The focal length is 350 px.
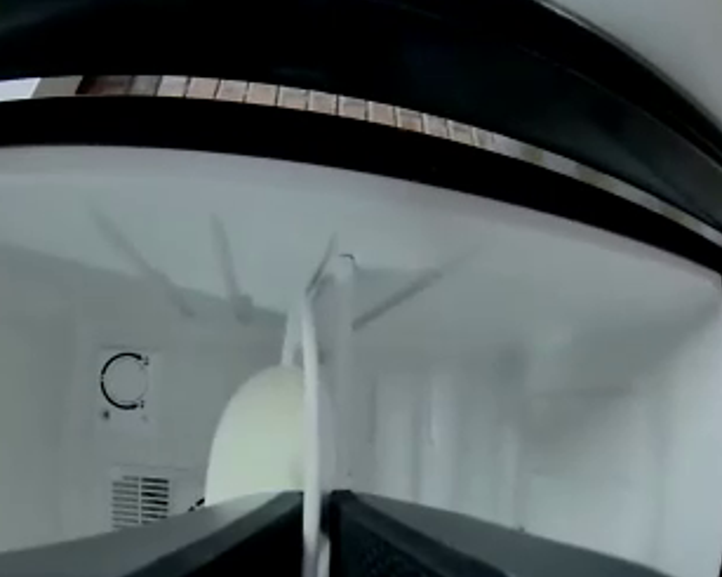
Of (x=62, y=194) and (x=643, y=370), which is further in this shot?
(x=643, y=370)

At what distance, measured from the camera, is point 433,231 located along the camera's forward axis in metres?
0.12

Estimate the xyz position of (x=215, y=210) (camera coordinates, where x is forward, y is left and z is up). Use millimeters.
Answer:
(105, 45, 25)

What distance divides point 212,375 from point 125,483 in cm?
11.5

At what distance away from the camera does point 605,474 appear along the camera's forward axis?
229mm

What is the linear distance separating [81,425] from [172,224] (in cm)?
22.8

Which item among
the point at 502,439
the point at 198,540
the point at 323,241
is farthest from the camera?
the point at 502,439

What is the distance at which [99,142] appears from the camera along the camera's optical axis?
0.08 metres

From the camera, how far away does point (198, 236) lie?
12.0 cm

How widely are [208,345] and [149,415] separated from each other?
7.4 centimetres

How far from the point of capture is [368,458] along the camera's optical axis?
27.0 cm

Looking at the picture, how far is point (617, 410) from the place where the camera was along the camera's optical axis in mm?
230

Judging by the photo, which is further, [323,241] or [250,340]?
[250,340]

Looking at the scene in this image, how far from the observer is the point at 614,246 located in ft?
0.45

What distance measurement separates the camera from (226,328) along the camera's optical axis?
0.26 m

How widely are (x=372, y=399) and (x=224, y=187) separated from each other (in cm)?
22.6

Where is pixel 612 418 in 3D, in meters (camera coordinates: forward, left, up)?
(0.233, -0.192, -0.092)
